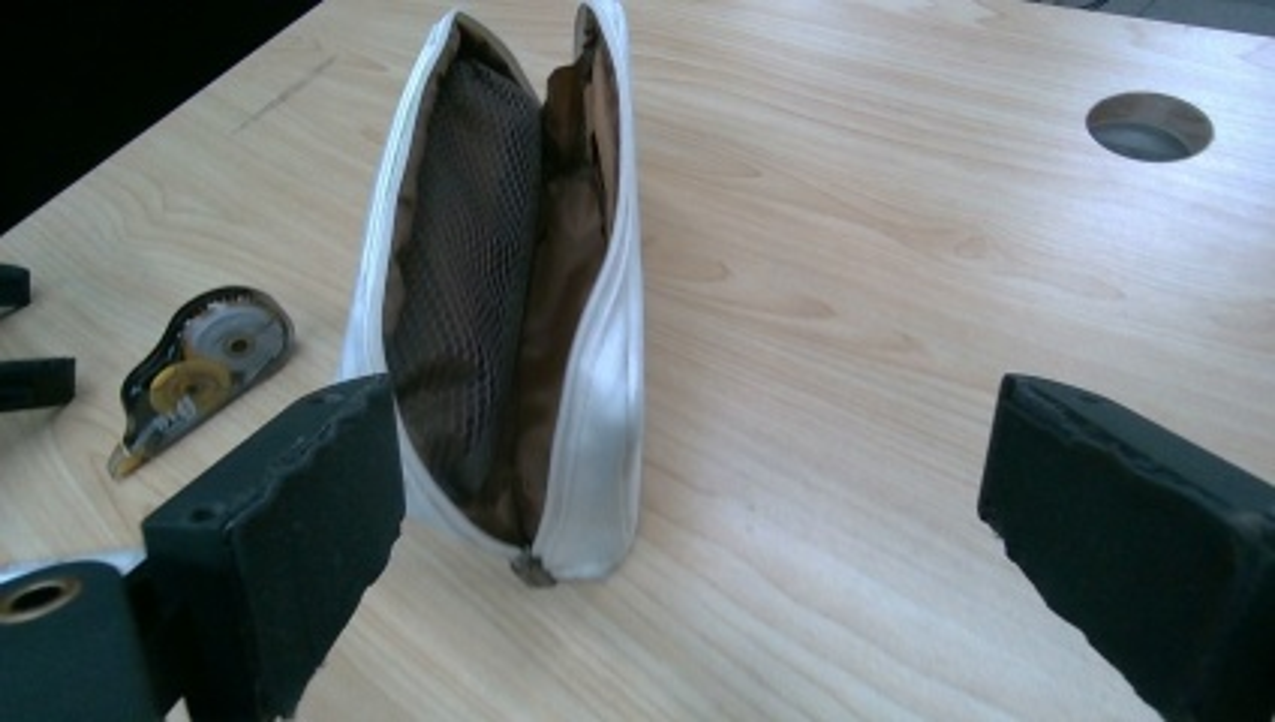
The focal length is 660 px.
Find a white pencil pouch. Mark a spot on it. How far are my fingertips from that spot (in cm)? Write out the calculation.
Where the fingertips would meet: at (687, 398), depth ≈ 11.2 cm
White pencil pouch: at (497, 293), depth ≈ 22.8 cm
Ahead = object depth - fingertip depth = 22.8 - 11.2 = 11.6 cm
Right of the fingertips ≈ -5.7 cm
Down from the fingertips ≈ -3.0 cm
Distance = √(ahead² + right² + down²) = √(11.6² + (-5.7)² + (-3.0)²) = 13.3 cm
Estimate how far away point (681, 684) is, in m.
0.21
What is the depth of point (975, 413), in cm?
24.0
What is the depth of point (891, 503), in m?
0.23
